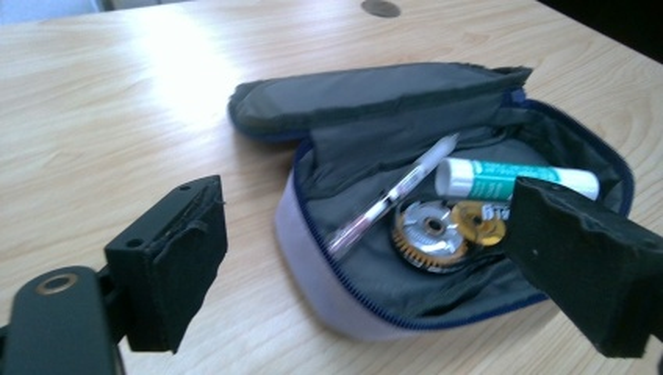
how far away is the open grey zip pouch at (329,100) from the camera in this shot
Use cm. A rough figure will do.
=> It's 21 cm away.
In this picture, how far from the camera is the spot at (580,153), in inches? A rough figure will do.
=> Approximately 9 in.
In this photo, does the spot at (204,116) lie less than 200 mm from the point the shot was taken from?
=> nope
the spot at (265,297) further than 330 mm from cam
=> nope
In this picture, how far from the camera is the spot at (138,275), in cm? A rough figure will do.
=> Looks like 6 cm.
